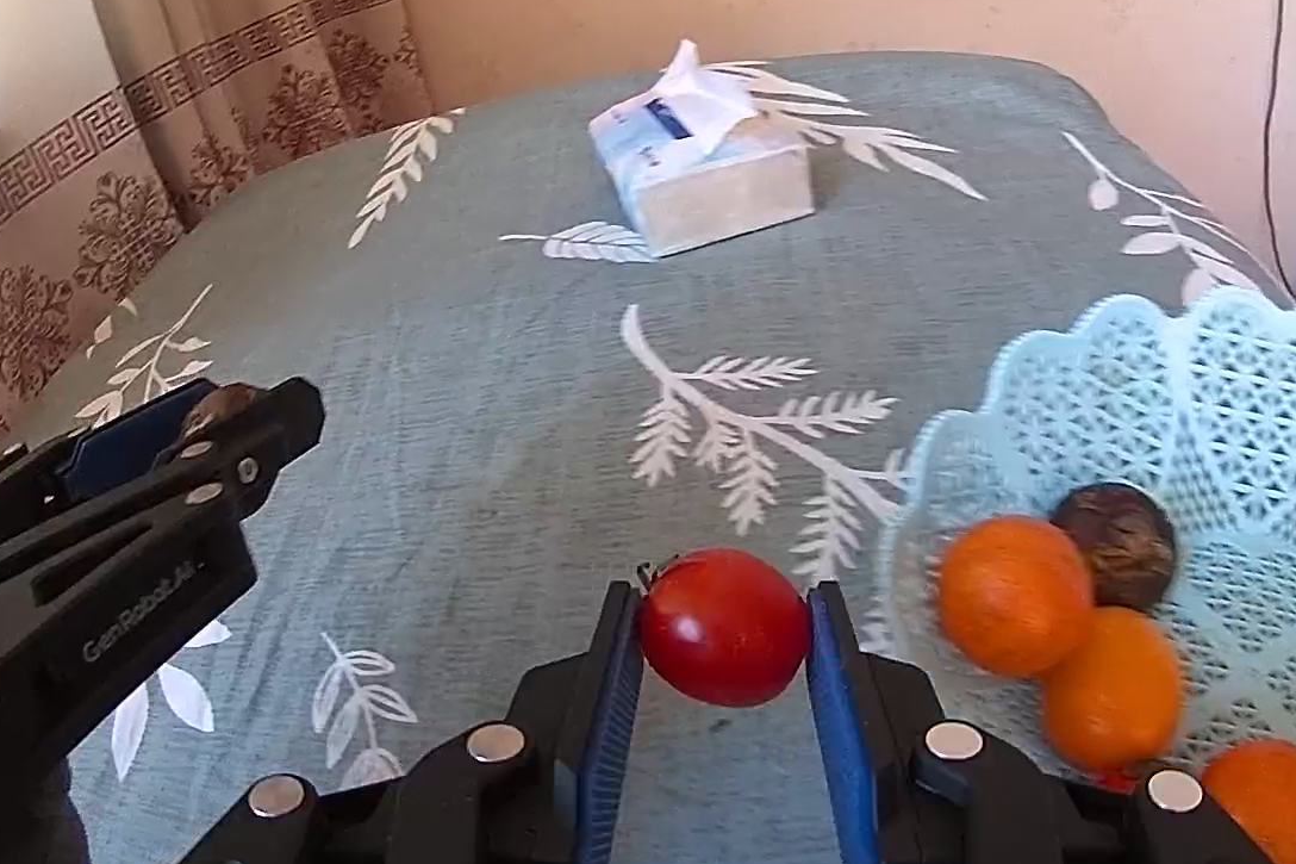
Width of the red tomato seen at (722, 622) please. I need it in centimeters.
I'd put it at 2.7cm.
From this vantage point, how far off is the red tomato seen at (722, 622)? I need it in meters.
I'd say 0.109m.
